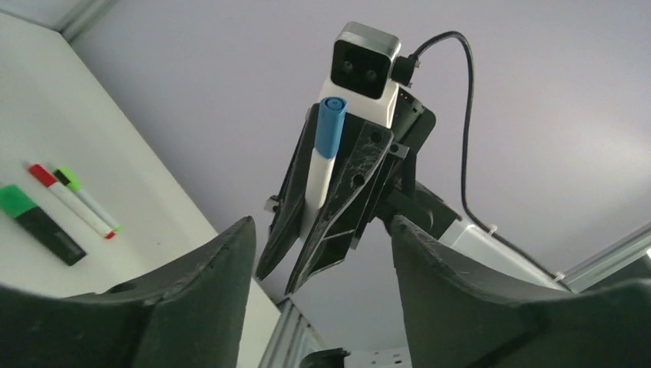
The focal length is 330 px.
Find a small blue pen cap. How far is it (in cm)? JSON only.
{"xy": [333, 103], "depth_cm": 15.0}
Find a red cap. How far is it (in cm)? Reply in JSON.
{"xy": [39, 172], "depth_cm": 39.4}
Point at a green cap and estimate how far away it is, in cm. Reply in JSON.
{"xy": [17, 203], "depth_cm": 34.4}
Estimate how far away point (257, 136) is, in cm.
68.6
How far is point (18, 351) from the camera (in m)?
0.039
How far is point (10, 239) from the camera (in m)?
0.329
